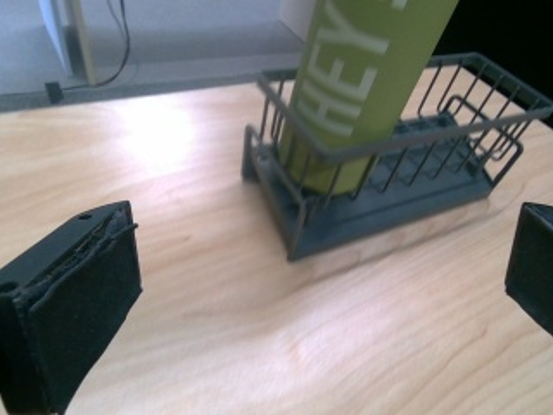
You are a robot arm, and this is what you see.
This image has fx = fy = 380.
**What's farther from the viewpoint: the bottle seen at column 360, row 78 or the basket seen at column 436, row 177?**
basket

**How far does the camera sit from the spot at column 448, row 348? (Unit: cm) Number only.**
25.2

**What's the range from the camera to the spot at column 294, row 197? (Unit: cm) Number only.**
26.6

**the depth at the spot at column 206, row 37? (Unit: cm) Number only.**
196.3

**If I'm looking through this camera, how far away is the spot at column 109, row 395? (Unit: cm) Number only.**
20.3

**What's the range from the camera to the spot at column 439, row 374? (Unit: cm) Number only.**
23.9

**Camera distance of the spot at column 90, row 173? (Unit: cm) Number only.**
30.8

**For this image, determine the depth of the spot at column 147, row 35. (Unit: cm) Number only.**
186.1

